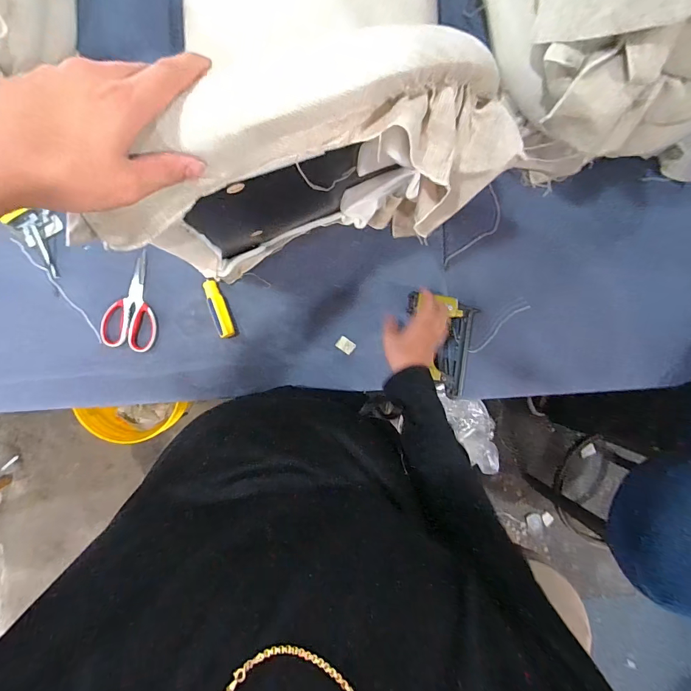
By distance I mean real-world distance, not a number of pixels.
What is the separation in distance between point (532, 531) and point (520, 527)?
0.04 meters

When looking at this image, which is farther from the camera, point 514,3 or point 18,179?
point 514,3

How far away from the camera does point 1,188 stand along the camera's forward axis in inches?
8.13

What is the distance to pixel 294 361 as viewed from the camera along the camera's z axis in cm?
75.0

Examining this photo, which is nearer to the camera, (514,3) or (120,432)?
(514,3)

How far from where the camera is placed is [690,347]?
841 millimetres

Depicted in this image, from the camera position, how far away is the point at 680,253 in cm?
106.0

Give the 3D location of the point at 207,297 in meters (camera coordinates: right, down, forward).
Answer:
(-0.264, -0.093, 0.714)

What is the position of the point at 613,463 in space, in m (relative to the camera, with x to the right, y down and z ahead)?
(1.056, 0.466, 1.469)

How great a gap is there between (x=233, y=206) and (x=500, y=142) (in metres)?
0.43

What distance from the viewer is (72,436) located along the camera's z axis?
146.3cm

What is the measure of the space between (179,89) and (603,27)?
502mm

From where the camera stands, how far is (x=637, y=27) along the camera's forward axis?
42.9 cm

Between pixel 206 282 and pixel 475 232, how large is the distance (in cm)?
54.6

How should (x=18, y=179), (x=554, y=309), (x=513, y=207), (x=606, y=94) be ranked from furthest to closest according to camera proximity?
(x=554, y=309)
(x=513, y=207)
(x=606, y=94)
(x=18, y=179)

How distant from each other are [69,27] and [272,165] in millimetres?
664

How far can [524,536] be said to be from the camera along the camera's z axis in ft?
4.88

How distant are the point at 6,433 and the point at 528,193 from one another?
1918 millimetres

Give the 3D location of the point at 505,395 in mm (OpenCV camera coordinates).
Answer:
(376, 118, 878)

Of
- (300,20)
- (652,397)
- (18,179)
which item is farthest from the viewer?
(652,397)

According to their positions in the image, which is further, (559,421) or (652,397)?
(559,421)

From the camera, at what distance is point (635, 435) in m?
1.09

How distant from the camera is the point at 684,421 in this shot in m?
0.85
